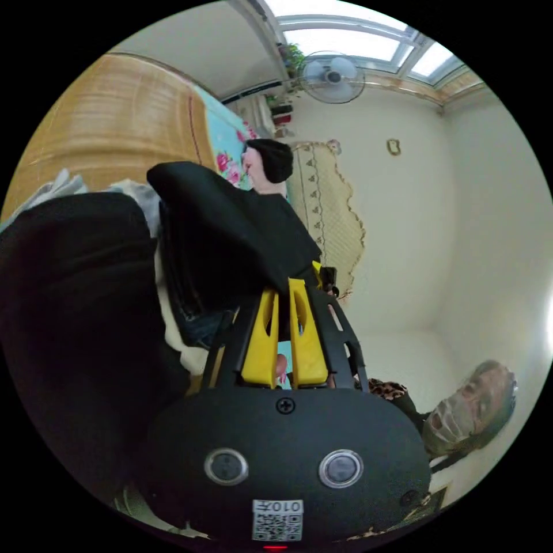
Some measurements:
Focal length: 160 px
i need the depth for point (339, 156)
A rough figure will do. 138 centimetres
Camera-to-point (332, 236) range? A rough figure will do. 162 centimetres
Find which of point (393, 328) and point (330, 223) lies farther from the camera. point (393, 328)
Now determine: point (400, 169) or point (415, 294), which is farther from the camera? point (415, 294)
